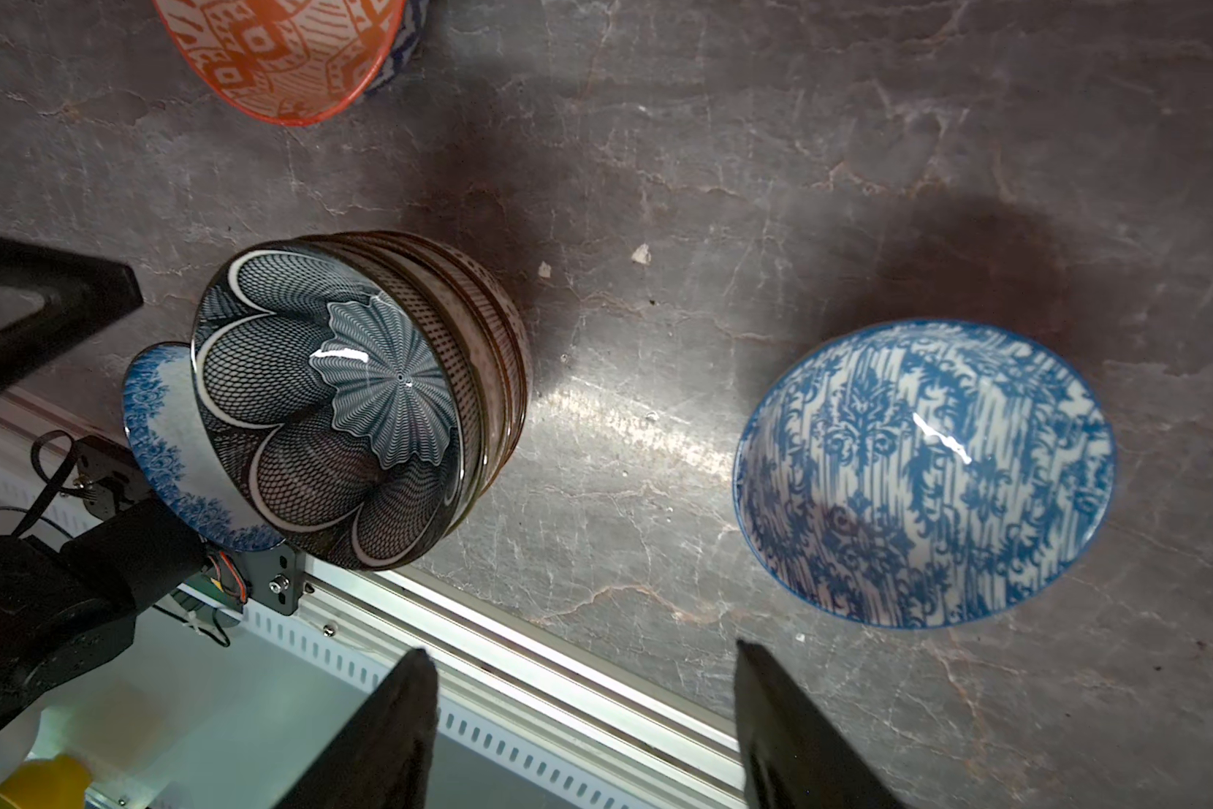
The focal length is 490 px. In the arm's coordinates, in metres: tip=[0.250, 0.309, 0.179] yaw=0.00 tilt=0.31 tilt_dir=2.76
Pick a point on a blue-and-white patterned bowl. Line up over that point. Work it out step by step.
Blue-and-white patterned bowl: at (925, 468)
Spot straight below the gripper: (675, 388)
Gap right in the image ≈ 0.111 m
Gap up in the image ≈ -0.020 m
Image right, in the arm's axes = (cos(yaw), sin(yaw)) = (cos(0.00), sin(0.00)) = (1.000, 0.000)
Image up, in the arm's axes = (-sin(yaw), cos(yaw)) = (0.000, 1.000)
Move = gap right × image right + gap up × image up = 0.111 × (1.000, 0.000) + (-0.020) × (0.000, 1.000) = (0.111, -0.020) m
New position = tip + move = (0.250, 0.309) + (0.111, -0.020) = (0.361, 0.289) m
Distance to move = √(0.111² + (-0.020)²) = 0.113 m
Lined up before the move (within 0.02 m)? 0.113 ≥ 0.02, so no
